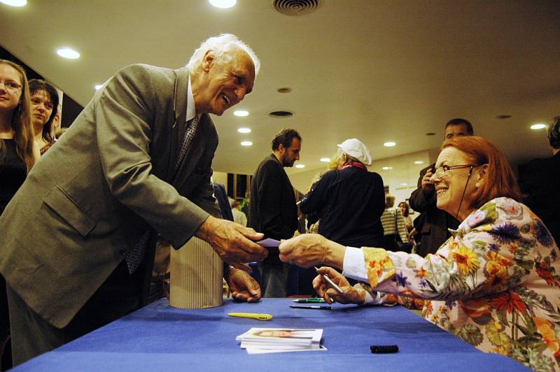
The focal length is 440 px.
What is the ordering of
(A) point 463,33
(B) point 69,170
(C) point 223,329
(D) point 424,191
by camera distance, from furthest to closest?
(A) point 463,33 → (D) point 424,191 → (B) point 69,170 → (C) point 223,329

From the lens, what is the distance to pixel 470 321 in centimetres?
130

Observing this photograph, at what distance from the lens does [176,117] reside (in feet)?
5.18

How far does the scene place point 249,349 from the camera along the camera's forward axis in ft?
3.01

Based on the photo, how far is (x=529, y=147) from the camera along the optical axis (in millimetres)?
9789

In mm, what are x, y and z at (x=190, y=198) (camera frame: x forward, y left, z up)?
(1897, 384, -55)

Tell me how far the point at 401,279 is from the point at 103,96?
108cm

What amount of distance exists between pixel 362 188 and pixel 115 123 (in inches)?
86.6

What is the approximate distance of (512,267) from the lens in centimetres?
123

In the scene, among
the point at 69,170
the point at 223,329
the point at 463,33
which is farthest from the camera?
the point at 463,33

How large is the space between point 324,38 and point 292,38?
32 cm

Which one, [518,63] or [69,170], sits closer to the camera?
[69,170]

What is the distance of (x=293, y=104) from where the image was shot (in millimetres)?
6562

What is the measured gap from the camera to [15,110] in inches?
88.1

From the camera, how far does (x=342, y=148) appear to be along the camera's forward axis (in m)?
3.40

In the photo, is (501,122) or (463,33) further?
(501,122)

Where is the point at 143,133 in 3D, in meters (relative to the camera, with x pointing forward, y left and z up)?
(1.42, 0.44, 0.17)

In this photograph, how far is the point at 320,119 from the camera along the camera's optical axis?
290 inches

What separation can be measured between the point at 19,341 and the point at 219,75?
1.11m

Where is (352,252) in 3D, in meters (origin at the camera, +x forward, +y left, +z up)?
(1.33, -0.22, -0.20)

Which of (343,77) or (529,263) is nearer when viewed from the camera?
(529,263)

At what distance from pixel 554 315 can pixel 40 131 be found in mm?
2685

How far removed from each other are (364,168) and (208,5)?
1.94 meters
